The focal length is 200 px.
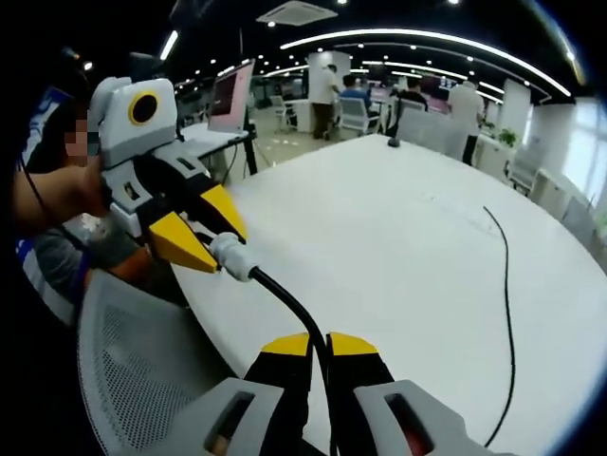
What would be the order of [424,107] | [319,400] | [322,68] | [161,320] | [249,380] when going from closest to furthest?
[249,380]
[319,400]
[161,320]
[424,107]
[322,68]

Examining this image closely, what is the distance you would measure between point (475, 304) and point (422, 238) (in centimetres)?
17.9

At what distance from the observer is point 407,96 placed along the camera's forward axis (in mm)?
1890

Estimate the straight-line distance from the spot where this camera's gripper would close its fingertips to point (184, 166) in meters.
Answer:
0.159

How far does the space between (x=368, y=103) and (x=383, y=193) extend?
2627mm

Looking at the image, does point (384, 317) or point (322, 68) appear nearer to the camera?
point (384, 317)

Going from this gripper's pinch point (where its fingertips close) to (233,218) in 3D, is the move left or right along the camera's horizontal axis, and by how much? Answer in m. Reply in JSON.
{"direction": "left", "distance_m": 0.057}

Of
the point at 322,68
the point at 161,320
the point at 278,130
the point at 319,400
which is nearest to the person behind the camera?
the point at 319,400

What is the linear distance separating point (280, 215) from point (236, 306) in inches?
9.27

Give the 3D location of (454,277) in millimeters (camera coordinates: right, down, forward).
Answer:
(258, 76, 292)

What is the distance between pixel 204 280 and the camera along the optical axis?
0.314m

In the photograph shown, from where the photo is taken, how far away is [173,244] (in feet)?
0.317

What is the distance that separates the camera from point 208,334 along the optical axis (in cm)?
23.9

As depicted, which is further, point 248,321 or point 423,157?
point 423,157

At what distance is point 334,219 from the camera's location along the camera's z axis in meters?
0.430

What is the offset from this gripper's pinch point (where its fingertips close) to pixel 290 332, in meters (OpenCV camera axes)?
(-0.033, 0.068, 0.123)

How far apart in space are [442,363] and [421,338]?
0.170 feet

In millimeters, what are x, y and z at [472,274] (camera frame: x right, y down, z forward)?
(311, 74, 292)

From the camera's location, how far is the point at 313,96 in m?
2.946

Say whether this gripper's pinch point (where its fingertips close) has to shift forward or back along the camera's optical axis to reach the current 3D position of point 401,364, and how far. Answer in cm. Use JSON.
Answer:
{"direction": "forward", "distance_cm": 7.5}

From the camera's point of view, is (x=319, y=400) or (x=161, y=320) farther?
(x=161, y=320)

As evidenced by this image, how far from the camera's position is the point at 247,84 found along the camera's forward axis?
0.432m

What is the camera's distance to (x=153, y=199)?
0.102 m

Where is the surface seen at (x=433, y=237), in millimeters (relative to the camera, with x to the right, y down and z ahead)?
(262, 2, 377)

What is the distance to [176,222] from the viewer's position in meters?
0.103

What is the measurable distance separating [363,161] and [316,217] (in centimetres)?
38.7

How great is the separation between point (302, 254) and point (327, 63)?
3.886 meters
